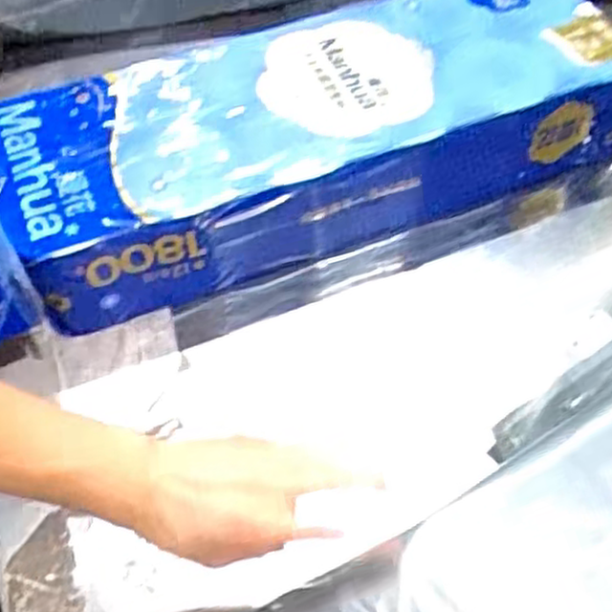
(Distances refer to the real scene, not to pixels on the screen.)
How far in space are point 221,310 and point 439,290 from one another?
203 millimetres

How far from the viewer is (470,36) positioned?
0.719 m

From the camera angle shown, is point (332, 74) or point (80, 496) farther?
point (332, 74)

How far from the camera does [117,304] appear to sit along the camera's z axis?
0.653 metres

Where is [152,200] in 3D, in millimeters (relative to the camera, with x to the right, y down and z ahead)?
(-123, -85, 608)

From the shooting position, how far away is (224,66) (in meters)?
0.708

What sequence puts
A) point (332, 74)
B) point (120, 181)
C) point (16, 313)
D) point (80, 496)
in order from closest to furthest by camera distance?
1. point (80, 496)
2. point (16, 313)
3. point (120, 181)
4. point (332, 74)

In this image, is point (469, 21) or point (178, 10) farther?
point (178, 10)

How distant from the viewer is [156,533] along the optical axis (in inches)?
16.62

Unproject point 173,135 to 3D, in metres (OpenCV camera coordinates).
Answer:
(-0.114, -0.147, 0.651)

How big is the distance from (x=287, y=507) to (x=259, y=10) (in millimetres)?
702

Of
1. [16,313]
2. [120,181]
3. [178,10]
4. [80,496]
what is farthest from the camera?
[178,10]

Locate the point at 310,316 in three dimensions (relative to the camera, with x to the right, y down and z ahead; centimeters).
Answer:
(0.4, 1.0, 68.5)

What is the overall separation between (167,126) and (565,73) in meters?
0.359

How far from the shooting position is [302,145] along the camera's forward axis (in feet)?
2.124

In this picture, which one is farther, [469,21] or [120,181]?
[469,21]

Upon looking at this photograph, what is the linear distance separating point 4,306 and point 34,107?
0.727 ft

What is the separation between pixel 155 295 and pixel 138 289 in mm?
19

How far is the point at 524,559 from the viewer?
42.4cm

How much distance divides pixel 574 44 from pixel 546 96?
2.97 inches

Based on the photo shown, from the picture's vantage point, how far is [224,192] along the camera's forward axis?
2.024 feet

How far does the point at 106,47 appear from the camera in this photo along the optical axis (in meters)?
0.939

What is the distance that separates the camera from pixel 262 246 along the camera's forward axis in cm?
66.6
